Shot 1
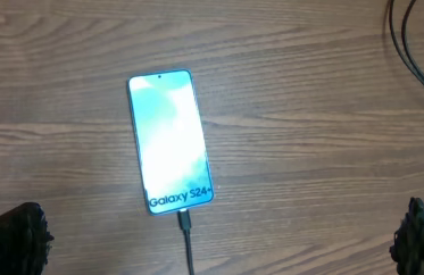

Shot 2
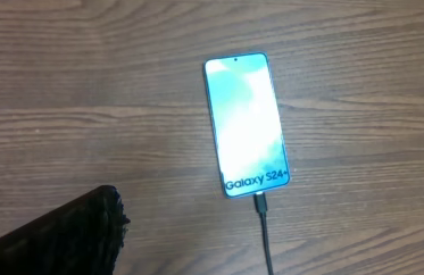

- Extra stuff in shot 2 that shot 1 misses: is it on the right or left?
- Left.
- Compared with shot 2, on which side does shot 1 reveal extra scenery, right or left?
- Right.
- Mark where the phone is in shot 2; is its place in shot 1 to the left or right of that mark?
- Left.
